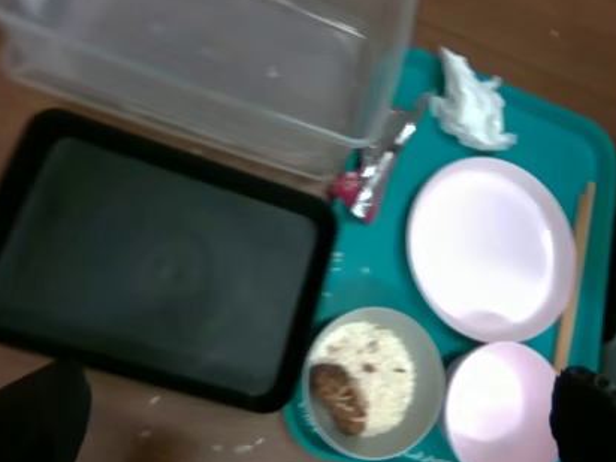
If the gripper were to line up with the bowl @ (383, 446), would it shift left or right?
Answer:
I'm going with right.
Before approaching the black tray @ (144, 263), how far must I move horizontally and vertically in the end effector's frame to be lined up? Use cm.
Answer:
Move 15.1 centimeters to the left and 14.7 centimeters down.
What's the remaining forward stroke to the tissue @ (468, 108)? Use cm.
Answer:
41.7 centimeters more.
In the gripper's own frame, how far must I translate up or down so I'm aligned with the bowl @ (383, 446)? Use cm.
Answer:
In the tool frame, the vertical correction needed to align with the bowl @ (383, 446) is 28.5 centimeters down.
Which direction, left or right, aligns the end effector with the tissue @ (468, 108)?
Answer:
right
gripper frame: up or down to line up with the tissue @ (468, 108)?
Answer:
For pointing at the tissue @ (468, 108), the required vertical shift in the gripper's own frame is down.
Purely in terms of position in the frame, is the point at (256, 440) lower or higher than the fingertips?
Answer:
The point at (256, 440) is lower in the frame.
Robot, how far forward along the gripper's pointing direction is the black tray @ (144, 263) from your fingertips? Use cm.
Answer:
Around 28.1 centimeters to go.
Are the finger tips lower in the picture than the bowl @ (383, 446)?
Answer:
No.
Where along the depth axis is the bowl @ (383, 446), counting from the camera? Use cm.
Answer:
It's roughly 41.0 centimeters from the lens.
